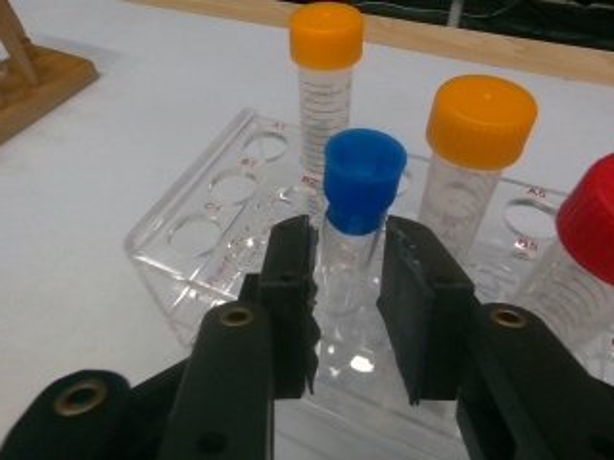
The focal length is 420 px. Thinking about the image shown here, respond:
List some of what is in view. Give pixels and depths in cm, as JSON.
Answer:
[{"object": "blue-capped tube", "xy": [359, 206], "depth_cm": 6.9}]

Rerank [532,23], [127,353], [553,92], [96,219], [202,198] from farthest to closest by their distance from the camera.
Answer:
[532,23], [553,92], [96,219], [127,353], [202,198]

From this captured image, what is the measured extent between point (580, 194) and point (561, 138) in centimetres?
23.6

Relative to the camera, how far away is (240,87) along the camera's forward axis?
0.313 m

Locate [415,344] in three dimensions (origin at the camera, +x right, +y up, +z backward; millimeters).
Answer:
(21, -22, -79)

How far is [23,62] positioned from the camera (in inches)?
11.22

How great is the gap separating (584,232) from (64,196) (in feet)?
0.856

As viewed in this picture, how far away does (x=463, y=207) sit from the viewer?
97 mm

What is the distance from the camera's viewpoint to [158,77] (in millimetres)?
327

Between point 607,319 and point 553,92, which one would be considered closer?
point 607,319

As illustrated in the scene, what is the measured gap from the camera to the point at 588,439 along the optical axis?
4.7 centimetres

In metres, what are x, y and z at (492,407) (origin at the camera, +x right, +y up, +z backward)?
(0.030, -0.028, -0.067)

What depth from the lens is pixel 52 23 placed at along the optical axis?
0.399 m

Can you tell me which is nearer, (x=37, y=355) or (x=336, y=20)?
(x=336, y=20)

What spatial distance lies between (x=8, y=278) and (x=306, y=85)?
0.186 metres

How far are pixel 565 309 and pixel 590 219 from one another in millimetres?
15

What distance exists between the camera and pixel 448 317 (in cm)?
7.3

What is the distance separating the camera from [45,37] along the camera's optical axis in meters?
0.379
